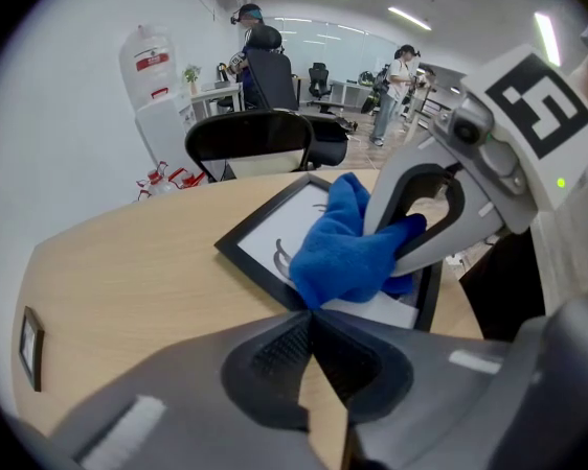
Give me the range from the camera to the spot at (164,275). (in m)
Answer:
0.138
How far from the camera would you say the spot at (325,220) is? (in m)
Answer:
0.121
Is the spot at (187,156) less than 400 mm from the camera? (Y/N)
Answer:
N
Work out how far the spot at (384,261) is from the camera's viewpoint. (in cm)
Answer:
9.7
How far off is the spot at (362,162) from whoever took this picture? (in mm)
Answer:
1787
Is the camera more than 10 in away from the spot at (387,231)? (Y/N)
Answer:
N
